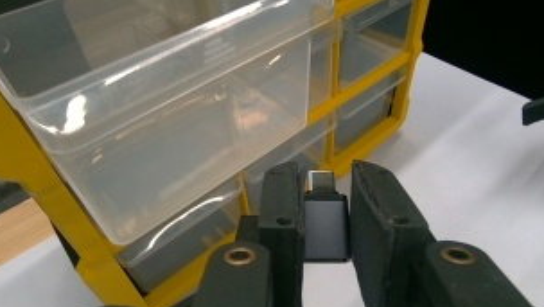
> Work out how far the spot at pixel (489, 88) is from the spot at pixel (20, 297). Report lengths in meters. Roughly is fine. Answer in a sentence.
The real-world distance between the spot at pixel (489, 88) and the spot at pixel (20, 297) is approximately 0.65 metres.
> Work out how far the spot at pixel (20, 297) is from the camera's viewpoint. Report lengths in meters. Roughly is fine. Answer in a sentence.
The image puts the spot at pixel (20, 297) at a depth of 0.38 metres.
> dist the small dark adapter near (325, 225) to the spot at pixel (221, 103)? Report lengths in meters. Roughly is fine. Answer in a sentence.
Between the small dark adapter near (325, 225) and the spot at pixel (221, 103), the distance is 0.08 metres.
